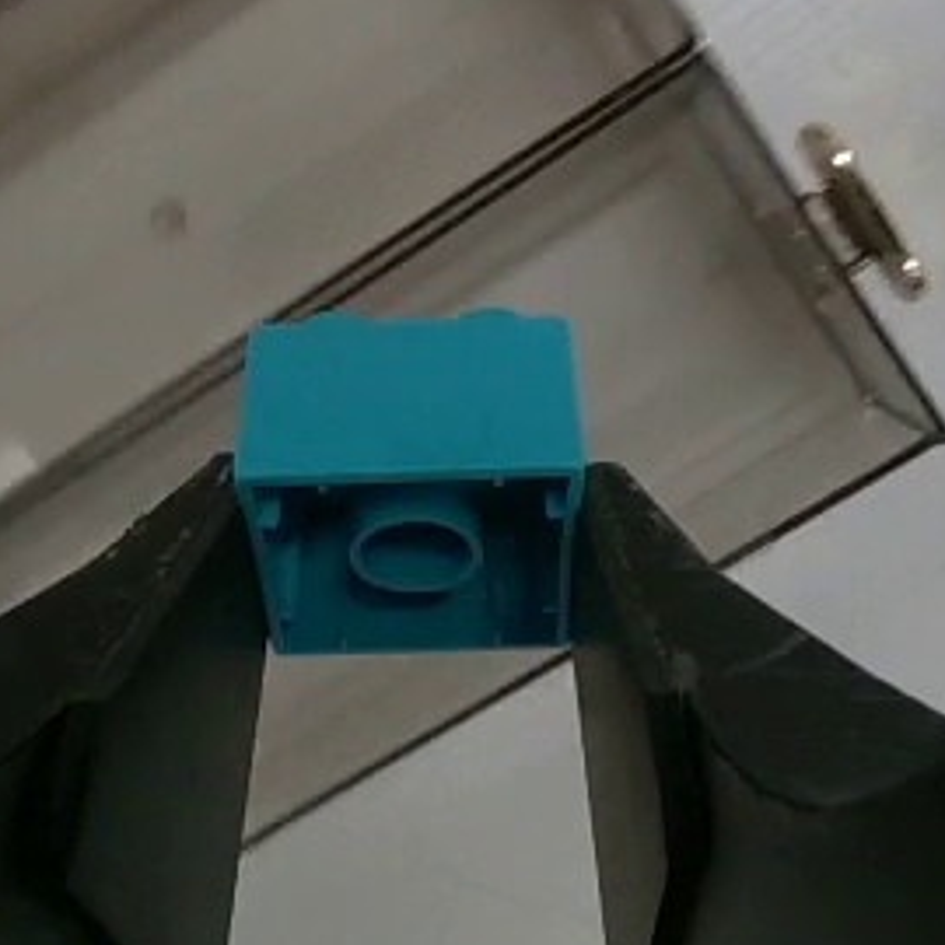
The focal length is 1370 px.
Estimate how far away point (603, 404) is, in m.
0.303
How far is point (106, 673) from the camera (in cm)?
8.8
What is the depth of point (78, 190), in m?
0.317
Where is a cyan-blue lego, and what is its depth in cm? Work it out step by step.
Pixel: (411, 477)
Edges: (236, 488), (582, 480)
Size in pixels = sqrt((582 - 236)^2 + (488 - 480)^2) = 346 px
Actual size ≈ 3.2 cm
Depth = focal length * actual size / size in pixels = 1370 * 3.2 / 346 = 12.7 cm
